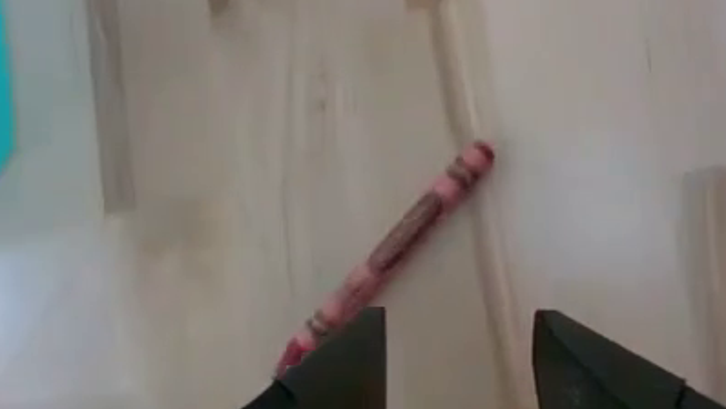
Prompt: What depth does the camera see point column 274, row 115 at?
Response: Somewhere near 7.5in.

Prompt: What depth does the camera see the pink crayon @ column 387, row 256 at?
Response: Somewhere near 6.9in.

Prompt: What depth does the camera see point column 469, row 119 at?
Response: Somewhere near 7.0in.

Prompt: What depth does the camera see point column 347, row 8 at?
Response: Somewhere near 7.5in.

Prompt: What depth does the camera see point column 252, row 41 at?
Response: Somewhere near 7.7in.

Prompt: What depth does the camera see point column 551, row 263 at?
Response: Somewhere near 6.6in.

